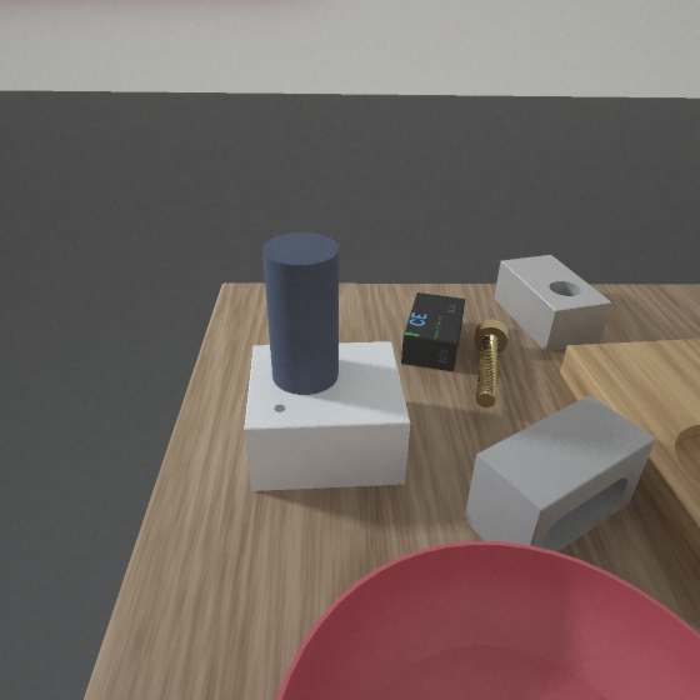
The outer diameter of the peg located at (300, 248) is 3.0 cm.
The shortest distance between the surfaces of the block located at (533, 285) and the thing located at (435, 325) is 3.7 cm.
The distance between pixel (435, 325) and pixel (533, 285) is 7.2 cm.
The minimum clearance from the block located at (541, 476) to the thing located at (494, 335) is 4.2 cm.
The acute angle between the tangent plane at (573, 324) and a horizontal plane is 90 degrees.
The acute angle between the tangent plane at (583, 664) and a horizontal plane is 39 degrees.
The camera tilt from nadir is 55 degrees.
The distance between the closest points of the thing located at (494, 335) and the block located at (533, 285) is 2.2 cm.
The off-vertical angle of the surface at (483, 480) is 0 degrees.
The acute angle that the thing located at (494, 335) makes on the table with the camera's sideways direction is 76 degrees.
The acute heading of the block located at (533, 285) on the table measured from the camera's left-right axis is 74 degrees.
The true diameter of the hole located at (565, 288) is 1.9 cm.
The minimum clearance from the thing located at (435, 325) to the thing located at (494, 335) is 0.9 cm.
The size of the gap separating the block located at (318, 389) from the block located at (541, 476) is 3.1 cm.
